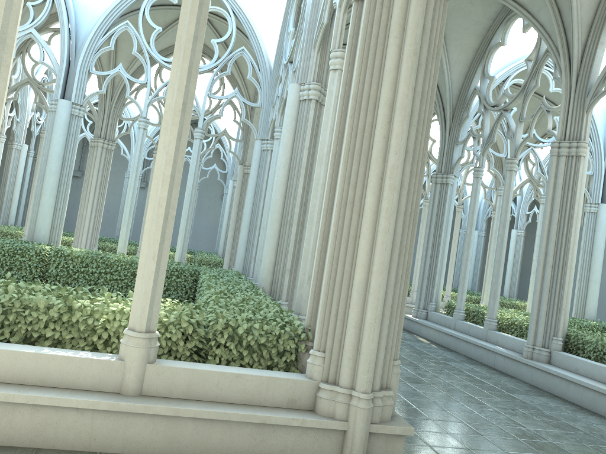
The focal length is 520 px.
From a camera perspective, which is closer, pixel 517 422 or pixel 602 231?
pixel 517 422

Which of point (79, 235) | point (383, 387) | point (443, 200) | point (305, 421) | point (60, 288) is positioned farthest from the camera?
point (79, 235)

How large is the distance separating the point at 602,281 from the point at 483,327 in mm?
16890

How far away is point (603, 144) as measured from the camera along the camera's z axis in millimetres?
14800

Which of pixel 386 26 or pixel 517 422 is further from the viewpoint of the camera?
pixel 517 422

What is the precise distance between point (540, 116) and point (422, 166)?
15381 mm

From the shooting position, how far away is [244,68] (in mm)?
16200

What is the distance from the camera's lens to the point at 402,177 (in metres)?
4.05

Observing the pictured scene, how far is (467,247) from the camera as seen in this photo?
38.6 ft

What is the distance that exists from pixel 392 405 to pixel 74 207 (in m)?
27.2

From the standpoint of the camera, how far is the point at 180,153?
3.90 m

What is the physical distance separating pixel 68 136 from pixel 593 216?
13463mm

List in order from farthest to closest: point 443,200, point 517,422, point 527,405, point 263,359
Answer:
1. point 443,200
2. point 527,405
3. point 517,422
4. point 263,359

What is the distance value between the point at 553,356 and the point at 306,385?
19.9 ft

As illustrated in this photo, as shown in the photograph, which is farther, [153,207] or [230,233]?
[230,233]

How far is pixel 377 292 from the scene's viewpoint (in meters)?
3.91

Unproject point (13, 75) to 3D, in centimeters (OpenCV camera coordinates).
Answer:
(-1072, -562, 1943)

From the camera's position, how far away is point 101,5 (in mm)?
12589

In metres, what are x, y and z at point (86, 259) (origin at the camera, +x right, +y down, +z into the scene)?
(-4.41, 0.67, 10.70)

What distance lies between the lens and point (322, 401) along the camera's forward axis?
12.9ft

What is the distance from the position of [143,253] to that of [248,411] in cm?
137

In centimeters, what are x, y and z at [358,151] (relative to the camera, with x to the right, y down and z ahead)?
(44, -59, 413)

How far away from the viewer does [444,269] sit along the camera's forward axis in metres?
13.4
